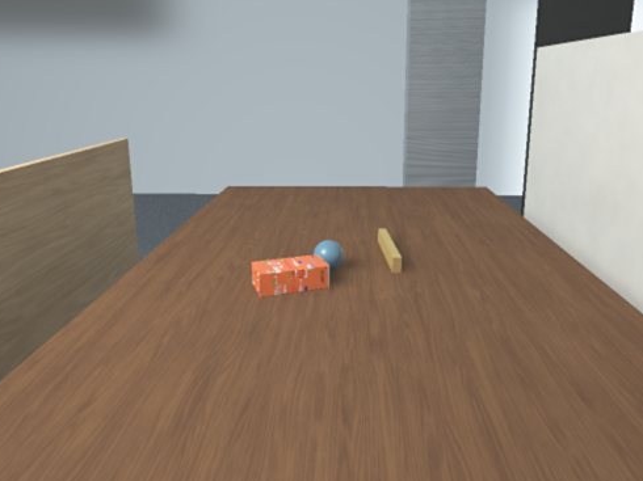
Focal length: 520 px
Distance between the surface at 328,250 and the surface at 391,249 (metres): 0.101
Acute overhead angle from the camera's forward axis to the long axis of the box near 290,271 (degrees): 71
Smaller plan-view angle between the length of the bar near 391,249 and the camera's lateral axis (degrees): 88
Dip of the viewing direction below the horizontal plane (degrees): 18
